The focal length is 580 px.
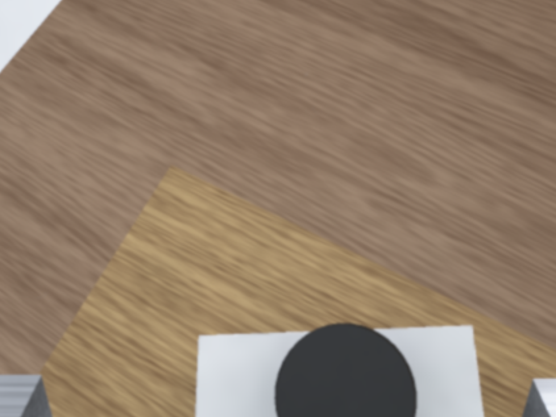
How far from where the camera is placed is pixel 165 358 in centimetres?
34.8

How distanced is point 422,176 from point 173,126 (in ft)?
0.559

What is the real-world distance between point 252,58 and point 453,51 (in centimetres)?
13.8

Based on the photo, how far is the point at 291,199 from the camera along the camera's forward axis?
14.48 inches

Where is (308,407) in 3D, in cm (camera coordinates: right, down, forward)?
(1.2, 7.9, 23.3)

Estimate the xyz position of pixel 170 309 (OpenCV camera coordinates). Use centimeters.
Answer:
(-6.5, 6.1, 35.7)

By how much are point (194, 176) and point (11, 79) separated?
170mm

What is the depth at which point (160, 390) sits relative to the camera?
1.122 feet

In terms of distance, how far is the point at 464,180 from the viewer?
1.158ft

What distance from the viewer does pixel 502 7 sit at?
388 mm

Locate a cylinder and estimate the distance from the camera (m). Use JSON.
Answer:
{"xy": [345, 397], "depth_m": 0.231}

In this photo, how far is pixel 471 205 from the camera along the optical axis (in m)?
0.347

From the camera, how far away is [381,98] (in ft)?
1.249

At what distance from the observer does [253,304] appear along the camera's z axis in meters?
0.349
